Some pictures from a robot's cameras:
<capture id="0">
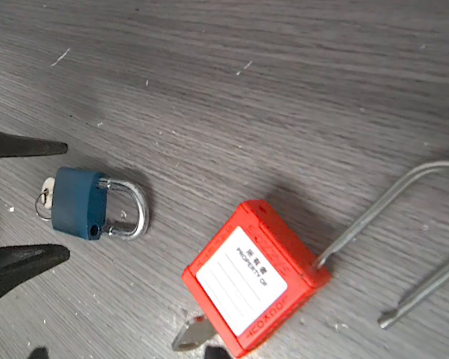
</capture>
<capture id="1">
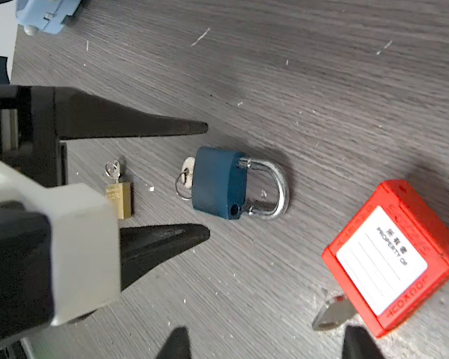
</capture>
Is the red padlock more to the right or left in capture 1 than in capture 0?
right
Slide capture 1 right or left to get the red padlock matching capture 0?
left
